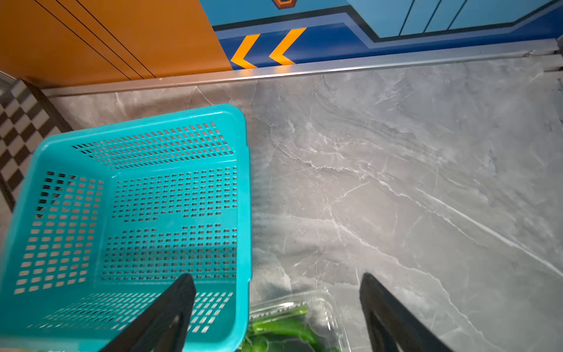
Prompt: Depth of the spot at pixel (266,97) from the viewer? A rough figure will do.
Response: approx. 0.38 m

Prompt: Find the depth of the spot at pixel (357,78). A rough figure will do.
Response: approx. 0.35 m

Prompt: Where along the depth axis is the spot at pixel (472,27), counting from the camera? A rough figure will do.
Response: approx. 0.32 m

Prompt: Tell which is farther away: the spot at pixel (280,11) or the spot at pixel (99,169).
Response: the spot at pixel (99,169)

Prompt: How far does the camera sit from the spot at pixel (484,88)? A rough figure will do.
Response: approx. 0.31 m

